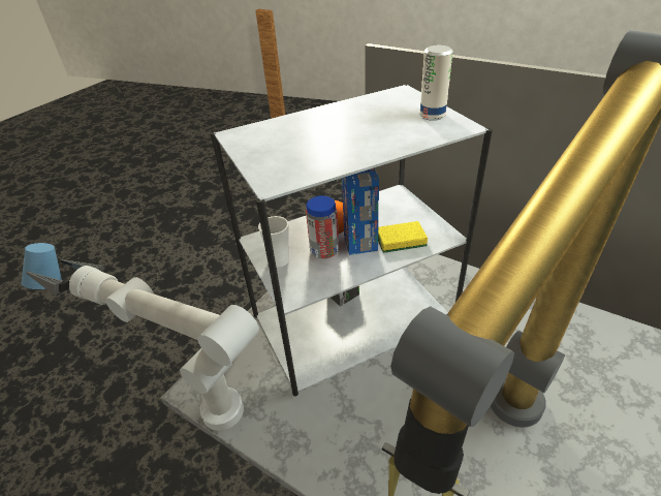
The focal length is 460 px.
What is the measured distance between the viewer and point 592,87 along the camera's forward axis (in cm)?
116.5

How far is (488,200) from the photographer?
1.52m

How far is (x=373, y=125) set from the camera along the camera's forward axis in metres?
0.94

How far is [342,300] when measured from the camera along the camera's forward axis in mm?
1304

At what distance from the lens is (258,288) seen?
2.49 metres

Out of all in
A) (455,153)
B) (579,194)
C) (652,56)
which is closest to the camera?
(579,194)

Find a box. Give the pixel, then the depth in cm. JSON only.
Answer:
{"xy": [360, 211], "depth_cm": 98.5}

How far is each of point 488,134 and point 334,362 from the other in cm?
65.1

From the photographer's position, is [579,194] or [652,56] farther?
[652,56]

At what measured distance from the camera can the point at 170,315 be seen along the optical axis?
90.5 centimetres

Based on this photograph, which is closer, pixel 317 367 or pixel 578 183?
pixel 578 183

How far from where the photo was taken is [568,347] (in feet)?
3.84

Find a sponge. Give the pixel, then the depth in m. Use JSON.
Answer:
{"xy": [402, 237], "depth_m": 1.059}

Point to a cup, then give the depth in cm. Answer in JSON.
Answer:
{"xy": [279, 239], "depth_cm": 98.2}

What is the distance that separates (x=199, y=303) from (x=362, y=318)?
1395mm

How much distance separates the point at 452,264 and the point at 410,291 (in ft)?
0.62

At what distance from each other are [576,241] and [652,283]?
2.683 feet

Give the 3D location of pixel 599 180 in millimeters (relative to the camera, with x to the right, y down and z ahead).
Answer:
(323, -81, 552)

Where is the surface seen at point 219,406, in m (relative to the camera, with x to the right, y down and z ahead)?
(-0.246, 0.352, 1.021)

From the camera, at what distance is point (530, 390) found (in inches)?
37.96
